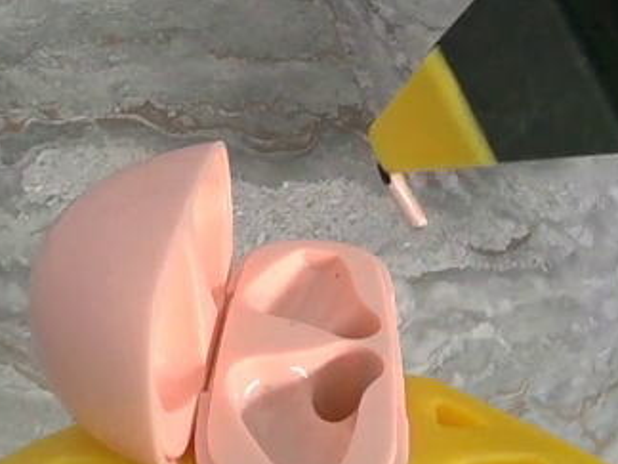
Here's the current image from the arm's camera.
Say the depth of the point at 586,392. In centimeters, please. About 32.5 cm.
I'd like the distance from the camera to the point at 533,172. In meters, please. About 0.382 m.
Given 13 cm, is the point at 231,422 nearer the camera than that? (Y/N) Y.
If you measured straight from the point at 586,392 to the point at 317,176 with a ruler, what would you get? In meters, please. About 0.144 m.
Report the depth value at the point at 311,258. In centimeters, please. About 10.2 cm.
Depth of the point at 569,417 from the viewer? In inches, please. About 12.4 in.
